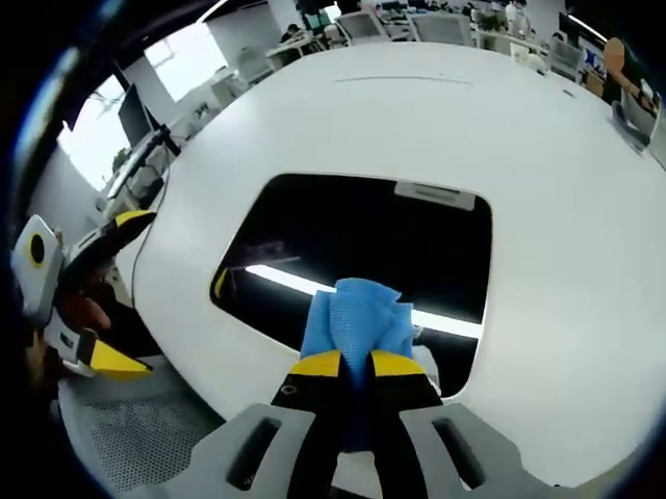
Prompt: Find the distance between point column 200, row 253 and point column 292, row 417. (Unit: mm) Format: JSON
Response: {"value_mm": 232}

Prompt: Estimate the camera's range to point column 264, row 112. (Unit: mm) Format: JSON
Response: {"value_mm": 381}

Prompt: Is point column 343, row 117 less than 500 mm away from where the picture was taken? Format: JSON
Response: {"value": true}

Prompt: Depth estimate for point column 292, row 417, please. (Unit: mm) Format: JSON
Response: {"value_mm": 54}

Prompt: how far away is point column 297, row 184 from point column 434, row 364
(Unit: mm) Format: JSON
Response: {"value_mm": 201}

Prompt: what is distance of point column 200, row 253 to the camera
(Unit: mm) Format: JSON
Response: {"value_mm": 218}

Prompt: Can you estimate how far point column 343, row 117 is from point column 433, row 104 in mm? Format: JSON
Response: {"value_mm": 135}

